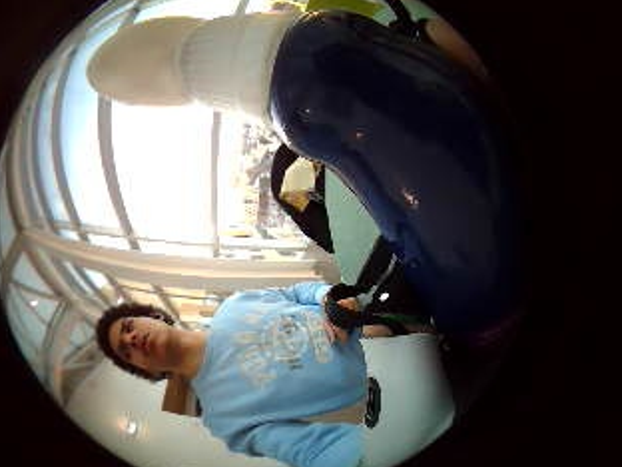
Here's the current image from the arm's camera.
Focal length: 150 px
Looking at this photo, what's the depth of pixel (313,354)? Use m. Leave out the unit.
0.323
Estimate how far from the lens pixel (178,338) is. Use m. Leave out the unit.
0.259
Next: pixel (180,248) or pixel (208,340), which is closer to the camera?
pixel (208,340)
Pixel (313,354) and pixel (208,340): distance? Use m. Leave out the unit.
0.282
Give an estimate of the distance between pixel (194,242) and pixel (146,150). Use m. Leave out the unit.
1.176
Need to know the nearer one: pixel (146,150) or pixel (194,242).
pixel (146,150)
